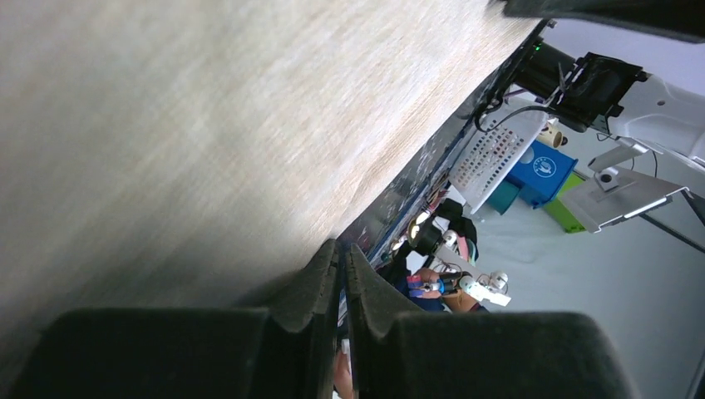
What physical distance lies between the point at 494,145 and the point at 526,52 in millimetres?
325

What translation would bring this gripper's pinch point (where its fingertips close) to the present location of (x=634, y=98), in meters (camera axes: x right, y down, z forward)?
(0.339, -0.139, 0.264)

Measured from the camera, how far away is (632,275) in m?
2.645

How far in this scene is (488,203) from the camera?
8.947ft

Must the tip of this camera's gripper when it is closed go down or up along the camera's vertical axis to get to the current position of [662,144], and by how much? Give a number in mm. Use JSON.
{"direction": "up", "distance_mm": 85}

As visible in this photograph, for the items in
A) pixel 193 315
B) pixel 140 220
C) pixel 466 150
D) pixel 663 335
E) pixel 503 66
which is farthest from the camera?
pixel 663 335

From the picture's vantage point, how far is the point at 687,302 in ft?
8.542

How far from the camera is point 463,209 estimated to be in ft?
8.670

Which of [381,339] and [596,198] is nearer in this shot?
[381,339]

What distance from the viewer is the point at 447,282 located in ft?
3.532

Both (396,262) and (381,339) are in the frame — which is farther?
(396,262)

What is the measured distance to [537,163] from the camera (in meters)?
2.661

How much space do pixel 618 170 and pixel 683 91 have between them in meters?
0.630

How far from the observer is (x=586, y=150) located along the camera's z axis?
106.23 inches

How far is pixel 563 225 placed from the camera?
8.992ft

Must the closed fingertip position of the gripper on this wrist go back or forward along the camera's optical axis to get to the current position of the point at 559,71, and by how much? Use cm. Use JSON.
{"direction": "forward", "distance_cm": 31.7}

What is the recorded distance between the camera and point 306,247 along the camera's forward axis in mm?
134

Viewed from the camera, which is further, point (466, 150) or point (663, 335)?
point (663, 335)

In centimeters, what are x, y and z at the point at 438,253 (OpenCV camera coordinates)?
(30.3, 16.7, 117.6)

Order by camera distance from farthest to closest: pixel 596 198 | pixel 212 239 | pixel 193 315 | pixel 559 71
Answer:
1. pixel 596 198
2. pixel 559 71
3. pixel 212 239
4. pixel 193 315

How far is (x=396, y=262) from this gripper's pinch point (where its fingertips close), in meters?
1.129

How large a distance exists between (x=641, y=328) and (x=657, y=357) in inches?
8.22

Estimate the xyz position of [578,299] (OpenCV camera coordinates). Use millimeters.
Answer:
(1710, 712, 2619)

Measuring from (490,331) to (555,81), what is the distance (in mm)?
541

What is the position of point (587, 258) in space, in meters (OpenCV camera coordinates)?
(1.819, 0.422, 2.681)

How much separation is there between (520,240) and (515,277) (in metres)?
0.281

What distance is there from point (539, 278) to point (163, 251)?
119.63 inches
